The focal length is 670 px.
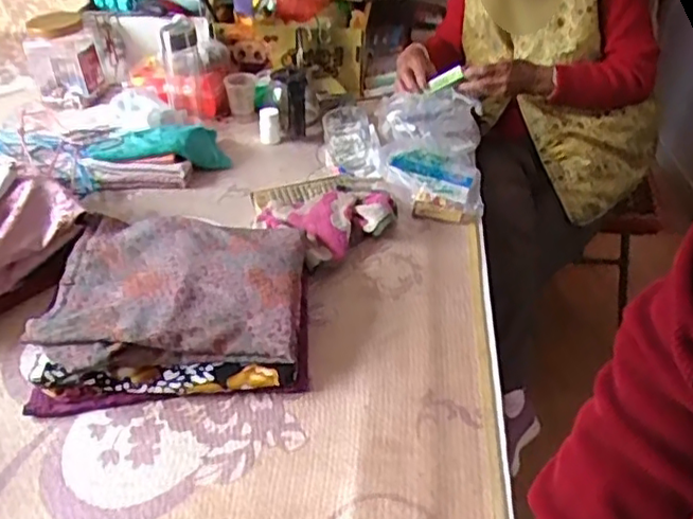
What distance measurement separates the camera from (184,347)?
78.4 centimetres

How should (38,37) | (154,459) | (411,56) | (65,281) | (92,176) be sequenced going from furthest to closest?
1. (38,37)
2. (411,56)
3. (92,176)
4. (65,281)
5. (154,459)

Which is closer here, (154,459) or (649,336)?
(649,336)

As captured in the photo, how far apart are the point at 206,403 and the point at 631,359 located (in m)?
0.514

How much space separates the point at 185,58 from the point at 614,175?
0.880 meters

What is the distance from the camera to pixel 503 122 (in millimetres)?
1357

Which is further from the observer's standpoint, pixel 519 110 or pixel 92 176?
pixel 519 110

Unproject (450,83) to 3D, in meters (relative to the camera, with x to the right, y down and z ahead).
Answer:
(0.199, -0.337, 1.284)

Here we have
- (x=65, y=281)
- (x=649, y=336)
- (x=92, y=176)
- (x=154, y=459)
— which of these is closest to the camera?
(x=649, y=336)

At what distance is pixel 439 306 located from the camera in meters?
0.916

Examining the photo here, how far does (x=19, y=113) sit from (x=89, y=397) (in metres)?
0.992

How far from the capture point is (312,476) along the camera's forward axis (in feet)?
2.324

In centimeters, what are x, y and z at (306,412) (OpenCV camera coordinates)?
(-4.5, 17.4, 76.7)

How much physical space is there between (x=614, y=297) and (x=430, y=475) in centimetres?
117.0

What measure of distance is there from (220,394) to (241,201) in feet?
1.455

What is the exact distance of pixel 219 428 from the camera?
762 millimetres

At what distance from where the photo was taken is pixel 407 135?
4.022 ft

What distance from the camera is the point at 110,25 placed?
1.630 m

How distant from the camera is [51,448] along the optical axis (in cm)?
75.1

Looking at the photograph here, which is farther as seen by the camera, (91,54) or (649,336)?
(91,54)

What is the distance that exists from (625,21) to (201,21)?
847 mm

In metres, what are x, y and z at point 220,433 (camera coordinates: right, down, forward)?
(-0.141, 0.196, 0.757)

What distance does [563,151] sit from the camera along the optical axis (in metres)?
1.329
